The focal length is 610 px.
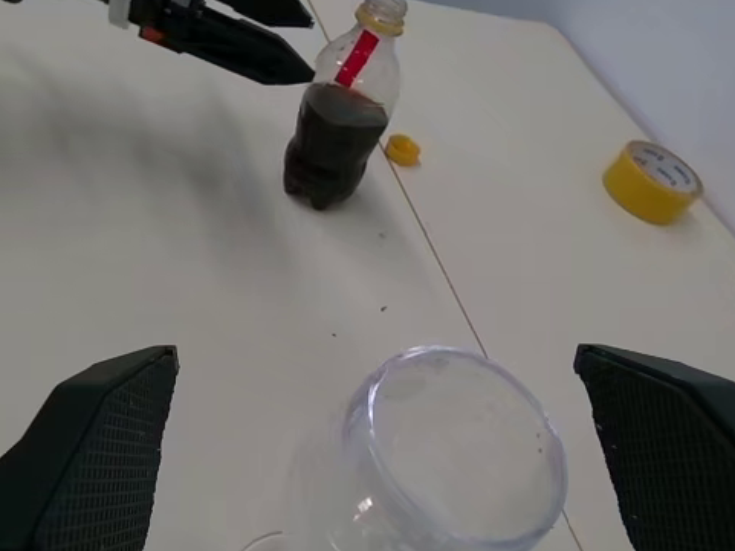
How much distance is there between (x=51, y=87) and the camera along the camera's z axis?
44.5cm

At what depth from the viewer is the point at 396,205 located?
1.648 feet

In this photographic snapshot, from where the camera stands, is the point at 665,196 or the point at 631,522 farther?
the point at 665,196

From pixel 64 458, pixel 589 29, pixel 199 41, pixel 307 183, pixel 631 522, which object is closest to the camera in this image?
pixel 64 458

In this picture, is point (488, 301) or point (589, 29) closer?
point (488, 301)

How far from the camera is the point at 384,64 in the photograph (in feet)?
1.335

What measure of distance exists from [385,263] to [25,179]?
256 mm

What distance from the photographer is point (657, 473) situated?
0.082 meters

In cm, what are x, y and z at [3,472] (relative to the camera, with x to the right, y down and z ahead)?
(-3.8, 2.1, 5.9)

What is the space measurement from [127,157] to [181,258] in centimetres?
10.1

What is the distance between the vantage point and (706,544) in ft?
0.235

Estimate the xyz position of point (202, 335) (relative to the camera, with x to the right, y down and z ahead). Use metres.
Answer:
(-0.099, 0.036, 0.353)

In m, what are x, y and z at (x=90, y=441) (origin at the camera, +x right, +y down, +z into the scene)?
(-0.032, 0.019, 0.065)

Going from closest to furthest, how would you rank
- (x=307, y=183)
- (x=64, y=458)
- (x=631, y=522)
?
1. (x=64, y=458)
2. (x=631, y=522)
3. (x=307, y=183)

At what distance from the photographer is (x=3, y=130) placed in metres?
0.401

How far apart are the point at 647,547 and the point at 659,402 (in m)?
0.021

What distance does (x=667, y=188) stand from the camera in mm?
606

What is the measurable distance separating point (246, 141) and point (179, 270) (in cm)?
15.4

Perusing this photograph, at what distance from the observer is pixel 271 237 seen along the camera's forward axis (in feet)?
1.403

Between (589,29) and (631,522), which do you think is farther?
(589,29)

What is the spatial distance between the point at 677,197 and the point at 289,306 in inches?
16.67

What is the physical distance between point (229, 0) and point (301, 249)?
16.8 centimetres

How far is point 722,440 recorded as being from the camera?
70mm
